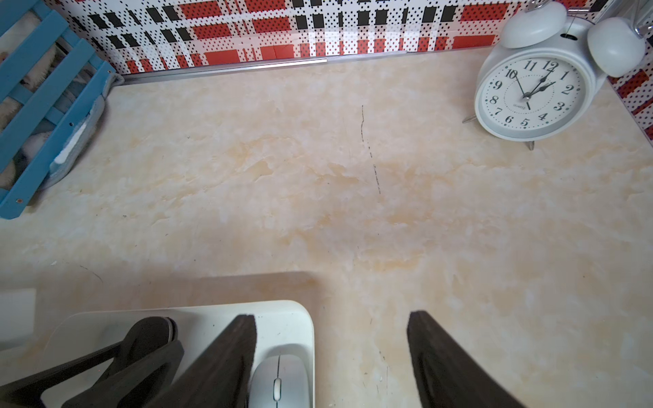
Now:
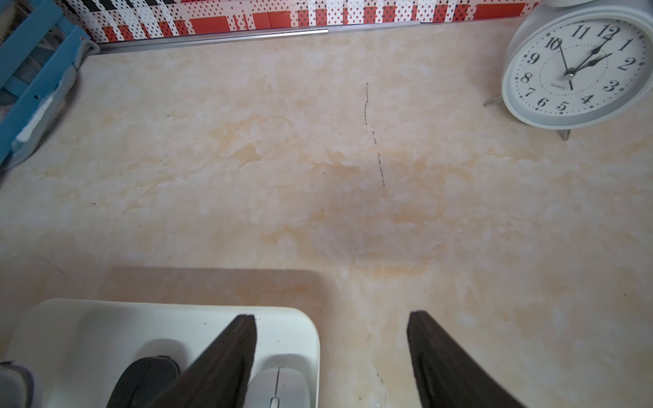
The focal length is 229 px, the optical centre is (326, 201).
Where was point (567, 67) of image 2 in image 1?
[524, 92]
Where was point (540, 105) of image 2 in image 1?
[507, 121]
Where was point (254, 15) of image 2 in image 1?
[261, 48]
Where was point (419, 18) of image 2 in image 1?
[406, 49]
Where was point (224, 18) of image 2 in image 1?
[235, 51]
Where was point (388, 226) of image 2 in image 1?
[385, 227]
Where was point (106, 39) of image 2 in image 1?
[128, 71]
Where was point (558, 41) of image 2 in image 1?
[514, 72]
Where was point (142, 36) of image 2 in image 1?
[161, 67]
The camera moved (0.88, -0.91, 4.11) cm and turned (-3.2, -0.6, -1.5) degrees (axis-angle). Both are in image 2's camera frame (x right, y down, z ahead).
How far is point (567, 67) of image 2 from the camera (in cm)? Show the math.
Same point in image 1: (524, 92)
Lens distortion: small, but non-square pixels can throw off triangulation
Depth by eye ≈ 21.2 cm
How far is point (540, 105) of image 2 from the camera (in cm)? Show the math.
Same point in image 1: (507, 121)
Lens distortion: small
Without the rotation = (507, 121) rotated by (3.2, 0.6, 1.5) degrees = (517, 111)
Parallax in x = 517 - 540 = -23 px
Pixels from centre = 517 - 326 = 191 px
Depth = (focal length * move right - pixels from centre * move ahead) / parallax = (229 * 0.88 - 191 * 4.11) / (-23) = (201.52 - 785.01) / (-23) = -583.49 / (-23) = 25.4 cm
